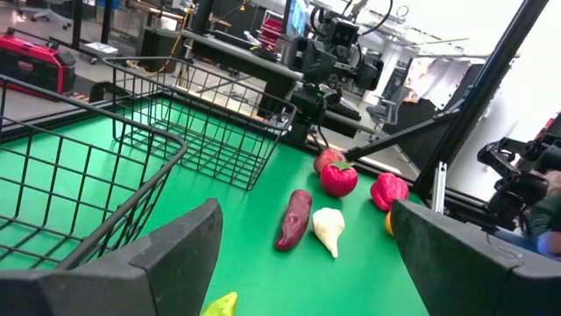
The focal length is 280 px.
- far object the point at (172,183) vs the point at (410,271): The point at (172,183).
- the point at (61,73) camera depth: 229 centimetres.
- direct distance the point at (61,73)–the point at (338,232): 279 centimetres.
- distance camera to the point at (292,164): 62 centimetres.
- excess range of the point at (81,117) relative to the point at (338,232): 7 centimetres.
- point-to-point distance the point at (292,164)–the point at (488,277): 56 centimetres.
